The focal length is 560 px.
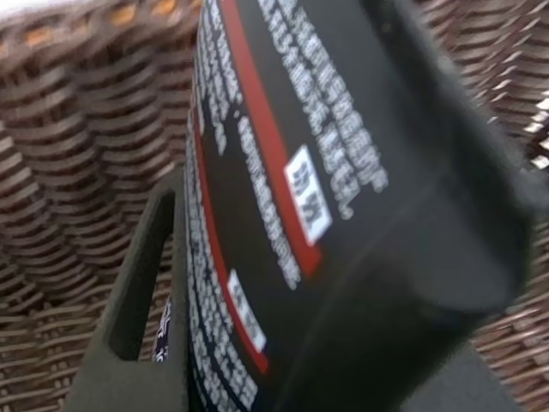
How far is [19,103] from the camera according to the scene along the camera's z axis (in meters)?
0.13

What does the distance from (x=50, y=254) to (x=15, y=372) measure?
4.3cm

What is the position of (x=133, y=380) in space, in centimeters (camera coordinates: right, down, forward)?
(-2.0, 2.5, 7.7)

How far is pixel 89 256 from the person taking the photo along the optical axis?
0.18m

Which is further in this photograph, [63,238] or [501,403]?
[63,238]

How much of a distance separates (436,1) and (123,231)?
113mm

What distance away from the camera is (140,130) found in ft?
0.48

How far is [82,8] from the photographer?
121 mm

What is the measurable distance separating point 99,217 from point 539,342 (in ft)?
0.49

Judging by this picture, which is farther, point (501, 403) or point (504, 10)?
point (504, 10)

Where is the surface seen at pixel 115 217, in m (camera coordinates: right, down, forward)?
(-0.050, 0.004, 0.171)

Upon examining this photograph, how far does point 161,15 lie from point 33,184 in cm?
6.2

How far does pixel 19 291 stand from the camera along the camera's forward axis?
18.3 cm

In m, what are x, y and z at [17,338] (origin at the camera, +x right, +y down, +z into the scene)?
(-0.089, 0.046, 0.182)

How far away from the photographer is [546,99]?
0.644 ft

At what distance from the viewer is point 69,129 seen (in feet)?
0.45

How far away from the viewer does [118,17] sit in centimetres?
12.2

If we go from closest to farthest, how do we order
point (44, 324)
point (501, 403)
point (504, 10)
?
point (501, 403), point (504, 10), point (44, 324)

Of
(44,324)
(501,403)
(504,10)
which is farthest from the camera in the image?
(44,324)

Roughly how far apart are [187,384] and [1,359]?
0.432ft

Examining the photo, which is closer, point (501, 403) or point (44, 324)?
point (501, 403)

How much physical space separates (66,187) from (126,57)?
1.86 inches

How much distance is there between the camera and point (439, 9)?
0.15 m
